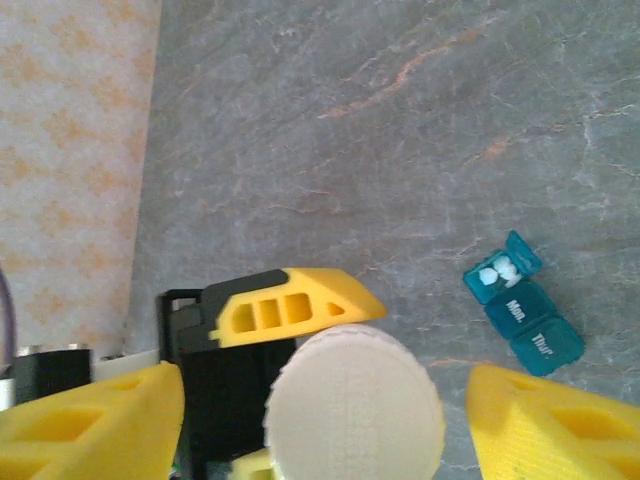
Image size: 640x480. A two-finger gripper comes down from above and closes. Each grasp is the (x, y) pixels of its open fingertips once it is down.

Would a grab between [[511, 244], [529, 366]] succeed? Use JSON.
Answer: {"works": false, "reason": "finger_hits_object"}

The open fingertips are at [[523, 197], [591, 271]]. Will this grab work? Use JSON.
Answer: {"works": false, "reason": "slips"}

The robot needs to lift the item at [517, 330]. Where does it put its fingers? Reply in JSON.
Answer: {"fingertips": [[469, 321], [576, 273]]}

